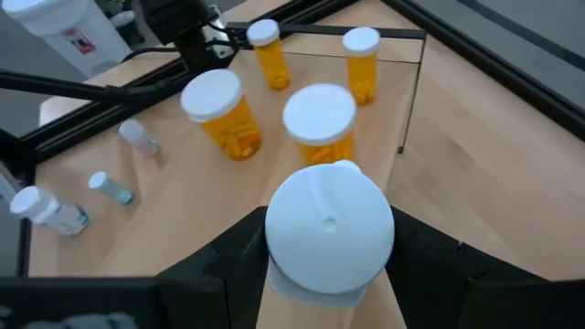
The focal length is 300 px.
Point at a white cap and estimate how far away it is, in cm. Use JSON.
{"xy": [320, 108], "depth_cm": 18.1}
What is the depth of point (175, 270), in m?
0.061
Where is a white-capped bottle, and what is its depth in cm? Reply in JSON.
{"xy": [35, 205], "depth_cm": 37.6}
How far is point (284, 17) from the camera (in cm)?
58.6
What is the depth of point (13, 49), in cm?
249.9
